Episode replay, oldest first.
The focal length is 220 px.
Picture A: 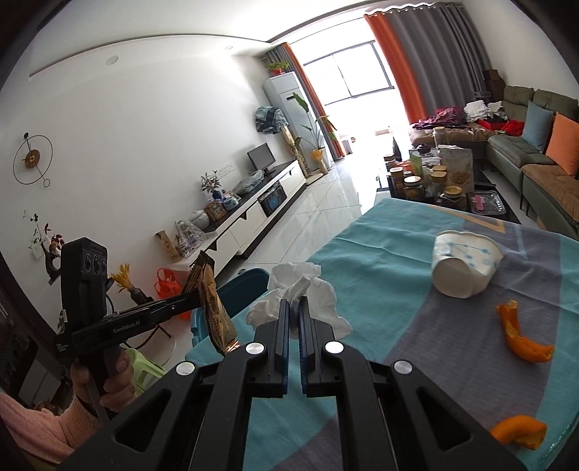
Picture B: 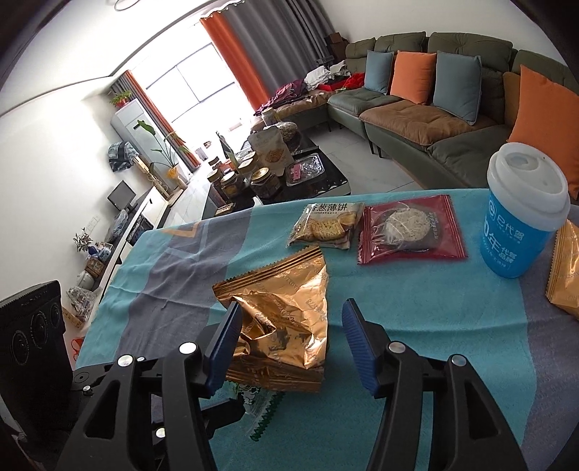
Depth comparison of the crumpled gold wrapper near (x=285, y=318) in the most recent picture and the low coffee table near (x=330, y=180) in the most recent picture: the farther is the low coffee table.
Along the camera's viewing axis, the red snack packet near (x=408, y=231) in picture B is 14.1 centimeters out.
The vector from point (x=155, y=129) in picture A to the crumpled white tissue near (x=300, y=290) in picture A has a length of 223.2 centimeters.
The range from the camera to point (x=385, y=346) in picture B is 7.3 centimeters.
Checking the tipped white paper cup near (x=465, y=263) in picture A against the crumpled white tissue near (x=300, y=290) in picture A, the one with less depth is the crumpled white tissue.
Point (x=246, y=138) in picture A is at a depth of 251.6 centimeters.
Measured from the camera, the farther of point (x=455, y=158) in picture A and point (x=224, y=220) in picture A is point (x=224, y=220) in picture A.
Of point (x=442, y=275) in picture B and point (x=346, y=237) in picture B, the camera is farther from point (x=346, y=237) in picture B.
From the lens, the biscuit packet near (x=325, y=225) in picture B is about 17.1 centimeters away.
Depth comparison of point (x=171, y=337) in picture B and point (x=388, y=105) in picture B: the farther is point (x=388, y=105) in picture B.
